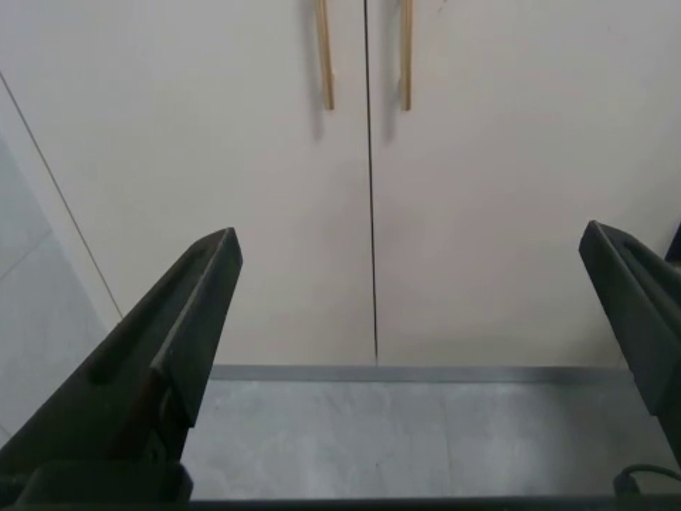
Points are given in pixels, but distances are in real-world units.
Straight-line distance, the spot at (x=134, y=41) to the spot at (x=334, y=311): 43.5 cm.
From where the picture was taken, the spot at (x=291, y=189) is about 59.6 cm away.
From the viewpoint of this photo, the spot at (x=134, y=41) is 50.4 cm away.
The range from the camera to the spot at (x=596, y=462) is 73.0 cm.
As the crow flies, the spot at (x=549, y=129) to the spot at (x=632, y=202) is 15.8 cm.
